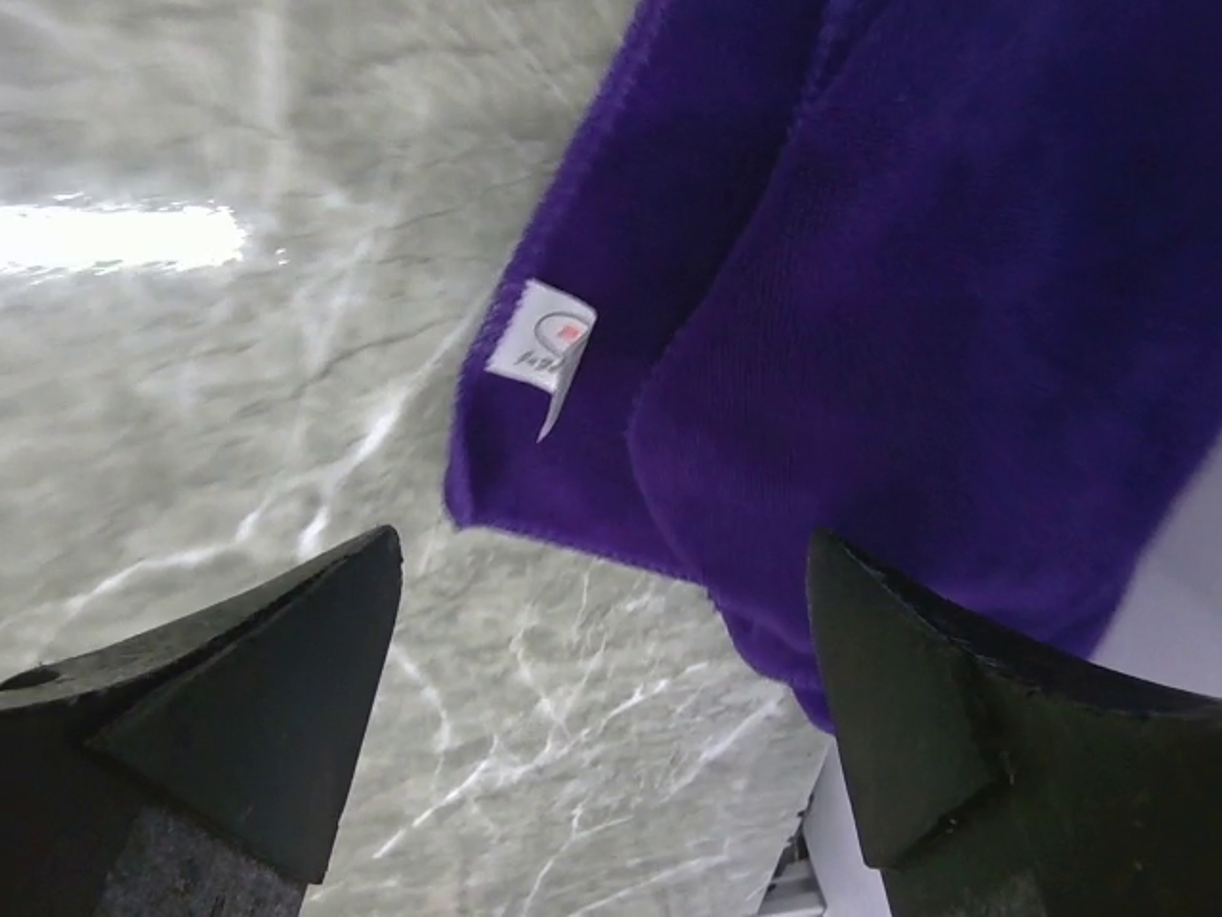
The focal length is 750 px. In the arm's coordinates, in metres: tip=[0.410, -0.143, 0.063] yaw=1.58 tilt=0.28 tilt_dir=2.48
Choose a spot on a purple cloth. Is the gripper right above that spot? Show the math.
Purple cloth: at (902, 285)
Going straight down, the gripper lands at: (574, 421)
Gap right in the picture ≈ 0.069 m
Gap up in the picture ≈ 0.038 m
Picture right, in the arm's axes = (cos(yaw), sin(yaw)) = (cos(1.58), sin(1.58)) = (-0.009, 1.000)
Picture up, in the arm's axes = (-sin(yaw), cos(yaw)) = (-1.000, -0.009)
Move = gap right * picture right + gap up * picture up = 0.069 * (-0.009, 1.000) + 0.038 * (-1.000, -0.009) = (-0.039, 0.069) m
Goal = tip + move = (0.410, -0.143) + (-0.039, 0.069) = (0.371, -0.074) m
Distance to move = sqrt((-0.039)^2 + 0.069^2) = 0.079 m
Lined up (within 0.02 m)? 0.079 >= 0.02, so no
